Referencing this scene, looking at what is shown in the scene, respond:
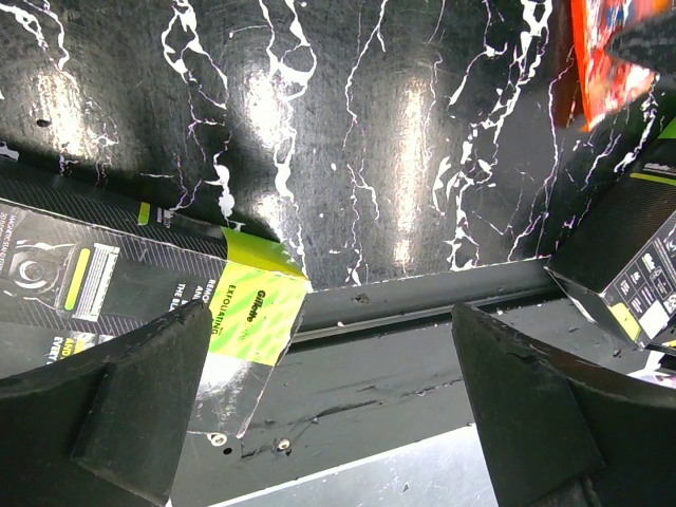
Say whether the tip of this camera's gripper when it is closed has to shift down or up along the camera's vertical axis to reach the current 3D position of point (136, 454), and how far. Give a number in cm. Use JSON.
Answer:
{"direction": "down", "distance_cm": 2.6}

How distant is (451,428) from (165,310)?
0.291m

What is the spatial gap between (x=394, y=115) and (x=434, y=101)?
0.028 meters

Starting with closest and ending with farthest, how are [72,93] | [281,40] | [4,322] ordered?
[4,322], [72,93], [281,40]

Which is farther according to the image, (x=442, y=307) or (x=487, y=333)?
(x=442, y=307)

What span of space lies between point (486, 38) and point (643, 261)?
0.646 ft

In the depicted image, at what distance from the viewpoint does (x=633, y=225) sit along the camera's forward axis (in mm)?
304

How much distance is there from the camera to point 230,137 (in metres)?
0.215

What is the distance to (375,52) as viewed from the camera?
22.5 centimetres

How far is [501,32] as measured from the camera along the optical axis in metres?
0.247

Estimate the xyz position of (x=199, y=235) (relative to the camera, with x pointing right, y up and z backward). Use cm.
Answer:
(-6.4, 1.0, -18.7)

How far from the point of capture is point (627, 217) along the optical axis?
12.23 inches

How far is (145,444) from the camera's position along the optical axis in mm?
97

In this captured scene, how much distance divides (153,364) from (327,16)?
18.9 centimetres

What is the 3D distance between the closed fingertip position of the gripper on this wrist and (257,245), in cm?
7.9

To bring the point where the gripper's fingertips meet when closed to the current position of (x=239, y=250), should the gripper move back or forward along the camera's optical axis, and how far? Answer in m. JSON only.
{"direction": "forward", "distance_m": 0.045}

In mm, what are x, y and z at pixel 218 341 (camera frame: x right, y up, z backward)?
(-59, -41, -198)

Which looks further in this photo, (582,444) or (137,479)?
(137,479)

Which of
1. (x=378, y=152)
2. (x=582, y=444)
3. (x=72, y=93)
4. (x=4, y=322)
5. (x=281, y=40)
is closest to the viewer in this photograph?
(x=582, y=444)

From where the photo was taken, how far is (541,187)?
30.7 centimetres

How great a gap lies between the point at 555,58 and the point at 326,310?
225 mm

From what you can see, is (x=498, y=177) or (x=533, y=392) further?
(x=498, y=177)

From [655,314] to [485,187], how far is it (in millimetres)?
184

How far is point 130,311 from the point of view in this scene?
17.7 centimetres

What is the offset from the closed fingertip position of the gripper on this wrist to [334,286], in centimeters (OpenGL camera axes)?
(-0.2, 0.0, -12.4)

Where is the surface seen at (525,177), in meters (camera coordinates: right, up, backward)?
(0.135, 0.058, -0.298)

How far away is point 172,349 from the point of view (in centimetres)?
11.3
